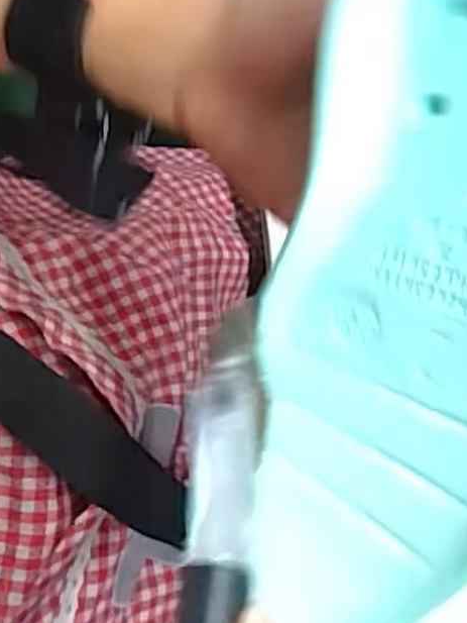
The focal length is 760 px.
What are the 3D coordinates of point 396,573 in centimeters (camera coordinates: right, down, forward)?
(4.2, 6.6, 20.0)

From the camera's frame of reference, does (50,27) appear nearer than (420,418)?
No

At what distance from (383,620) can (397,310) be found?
0.259ft

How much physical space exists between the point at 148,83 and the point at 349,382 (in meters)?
0.13

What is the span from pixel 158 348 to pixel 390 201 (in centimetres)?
26.7

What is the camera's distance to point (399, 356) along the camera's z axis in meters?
0.19

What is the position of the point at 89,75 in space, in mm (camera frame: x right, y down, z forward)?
(-52, -87, 272)

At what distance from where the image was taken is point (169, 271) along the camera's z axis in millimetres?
447

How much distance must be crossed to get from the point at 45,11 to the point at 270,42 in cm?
9.4

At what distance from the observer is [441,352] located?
187 millimetres

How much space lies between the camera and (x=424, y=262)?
18.3cm

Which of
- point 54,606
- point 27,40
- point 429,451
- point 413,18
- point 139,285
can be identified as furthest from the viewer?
point 139,285

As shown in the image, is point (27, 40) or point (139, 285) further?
point (139, 285)

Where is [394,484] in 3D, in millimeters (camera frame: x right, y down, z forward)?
(42, 44, 201)

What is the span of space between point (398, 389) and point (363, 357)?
12 mm

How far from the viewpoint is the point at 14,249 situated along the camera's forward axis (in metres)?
0.40

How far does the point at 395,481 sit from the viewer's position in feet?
0.66

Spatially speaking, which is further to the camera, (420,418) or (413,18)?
(420,418)

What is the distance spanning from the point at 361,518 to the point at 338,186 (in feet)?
0.29

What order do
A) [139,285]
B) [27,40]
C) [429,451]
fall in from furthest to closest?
1. [139,285]
2. [27,40]
3. [429,451]

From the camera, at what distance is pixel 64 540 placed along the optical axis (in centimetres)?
35.1

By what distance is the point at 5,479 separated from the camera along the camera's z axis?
347mm

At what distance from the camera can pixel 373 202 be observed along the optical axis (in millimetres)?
186
